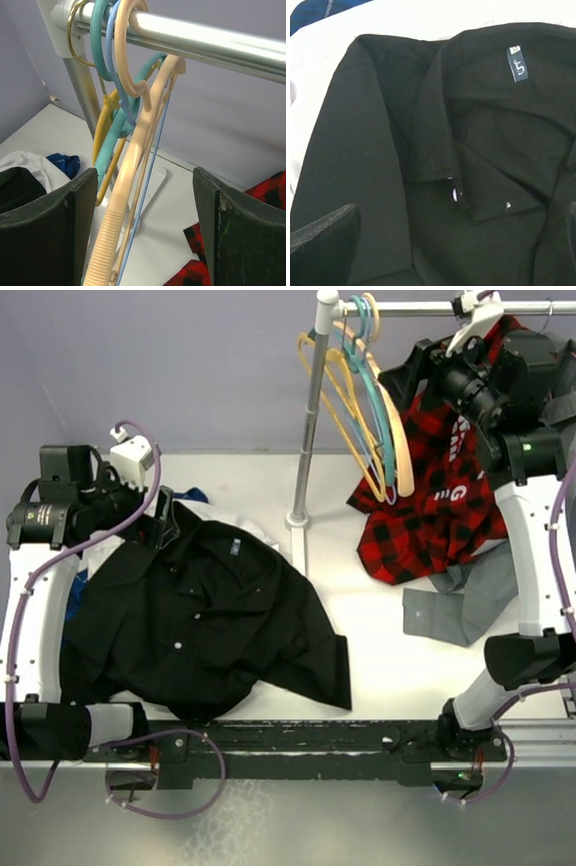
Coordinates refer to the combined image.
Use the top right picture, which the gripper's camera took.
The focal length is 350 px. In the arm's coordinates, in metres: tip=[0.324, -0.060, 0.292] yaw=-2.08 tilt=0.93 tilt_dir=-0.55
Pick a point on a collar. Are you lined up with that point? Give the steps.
Collar: at (500, 195)
Spot straight below the gripper: (461, 197)
Error right in the image ≈ 0.038 m
Error up in the image ≈ 0.000 m
Image right, in the arm's axes = (cos(yaw), sin(yaw)) = (cos(-2.08), sin(-2.08)) = (-0.487, -0.873)
Image up, in the arm's axes = (-sin(yaw), cos(yaw)) = (0.873, -0.487)
Move = error right · image right + error up · image up = 0.038 · (-0.487, -0.873) + 0.000 · (0.873, -0.487) = (-0.019, -0.033) m
New position = tip + move = (0.324, -0.060) + (-0.019, -0.033) = (0.305, -0.093) m
Length of the move = √((-0.019)² + (-0.033)²) = 0.038 m
Lined up (within 0.02 m)? 0.038 ≥ 0.02, so no
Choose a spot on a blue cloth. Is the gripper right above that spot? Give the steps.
Blue cloth: at (326, 2)
Spot straight below the gripper: (461, 197)
Error right in the image ≈ -0.143 m
Error up in the image ≈ 0.203 m
Image right, in the arm's axes = (cos(yaw), sin(yaw)) = (cos(-2.08), sin(-2.08)) = (-0.487, -0.873)
Image up, in the arm's axes = (-sin(yaw), cos(yaw)) = (0.873, -0.487)
Move = error right · image right + error up · image up = -0.143 · (-0.487, -0.873) + 0.203 · (0.873, -0.487) = (0.247, 0.026) m
New position = tip + move = (0.324, -0.060) + (0.247, 0.026) = (0.571, -0.034) m
Length of the move = √(0.247² + 0.026²) = 0.248 m
Lined up (within 0.02 m)? 0.248 ≥ 0.02, so no
